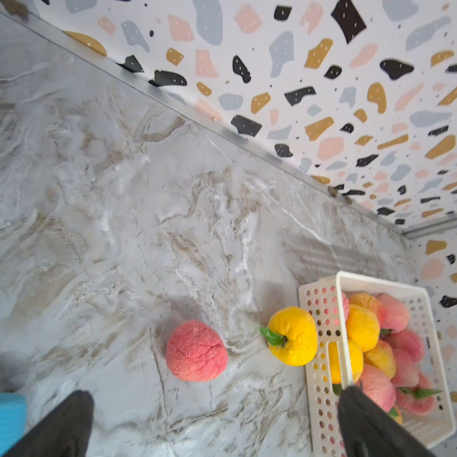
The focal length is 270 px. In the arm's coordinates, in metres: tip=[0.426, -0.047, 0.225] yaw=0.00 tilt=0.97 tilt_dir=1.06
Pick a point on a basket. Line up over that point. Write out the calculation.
Basket: at (320, 298)
Spot straight below the gripper: (89, 370)
Gap right in the picture ≈ 0.306 m
Gap up in the picture ≈ 0.083 m
Picture right, in the arm's axes = (cos(yaw), sin(yaw)) = (cos(0.00), sin(0.00)) = (1.000, 0.000)
Picture up, in the arm's axes = (-sin(yaw), cos(yaw)) = (0.000, 1.000)
Move = gap right × picture right + gap up × picture up = 0.306 × (1.000, 0.000) + 0.083 × (0.000, 1.000) = (0.306, 0.083) m
New position = tip + move = (0.426, -0.047) + (0.306, 0.083) = (0.732, 0.036) m
Length of the move = √(0.306² + 0.083²) = 0.317 m
Lined up before moving (within 0.02 m)? 0.317 ≥ 0.02, so no
